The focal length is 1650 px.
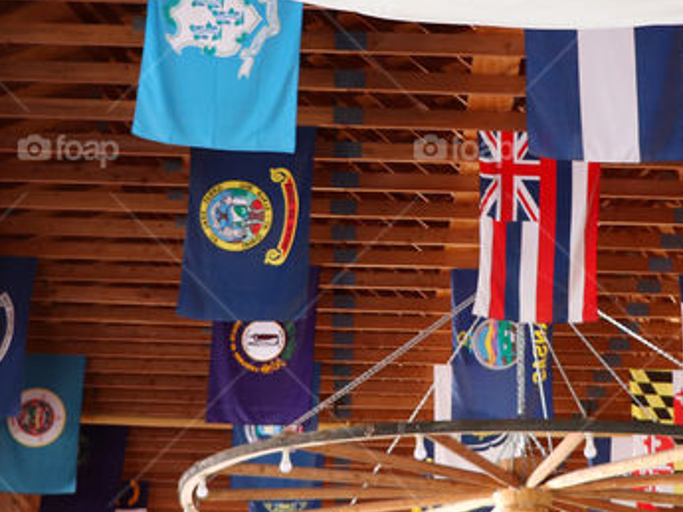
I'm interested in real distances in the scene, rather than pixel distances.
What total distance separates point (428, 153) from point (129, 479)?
42.5 ft

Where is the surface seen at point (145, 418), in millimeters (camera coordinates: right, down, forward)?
(-2396, 1986, 20539)

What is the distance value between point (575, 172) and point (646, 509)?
238 centimetres

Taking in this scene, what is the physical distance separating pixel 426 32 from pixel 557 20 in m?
5.25

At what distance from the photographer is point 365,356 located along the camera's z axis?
724 inches

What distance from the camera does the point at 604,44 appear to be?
30.2 feet

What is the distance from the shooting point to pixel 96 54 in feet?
45.5

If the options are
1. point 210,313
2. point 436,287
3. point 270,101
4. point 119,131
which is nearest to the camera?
point 270,101

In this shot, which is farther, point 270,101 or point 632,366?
point 632,366

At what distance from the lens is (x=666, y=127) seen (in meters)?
9.05

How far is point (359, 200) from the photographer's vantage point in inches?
585

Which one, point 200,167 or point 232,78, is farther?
point 200,167

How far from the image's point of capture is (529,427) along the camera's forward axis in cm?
886

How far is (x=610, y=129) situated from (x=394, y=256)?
21.9 feet

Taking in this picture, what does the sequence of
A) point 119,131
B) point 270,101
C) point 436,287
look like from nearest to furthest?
point 270,101, point 119,131, point 436,287

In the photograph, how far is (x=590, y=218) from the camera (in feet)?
38.1

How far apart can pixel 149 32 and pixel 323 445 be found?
2.63m

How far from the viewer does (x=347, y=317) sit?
17.2 metres

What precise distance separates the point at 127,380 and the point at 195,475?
9200 mm

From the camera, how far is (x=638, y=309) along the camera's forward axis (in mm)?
17118

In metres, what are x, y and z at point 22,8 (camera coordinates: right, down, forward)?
(-2.38, -1.85, 12.43)

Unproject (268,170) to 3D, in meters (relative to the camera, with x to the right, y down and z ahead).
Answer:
(-0.51, -0.60, 11.68)

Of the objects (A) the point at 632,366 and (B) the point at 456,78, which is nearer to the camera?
(B) the point at 456,78
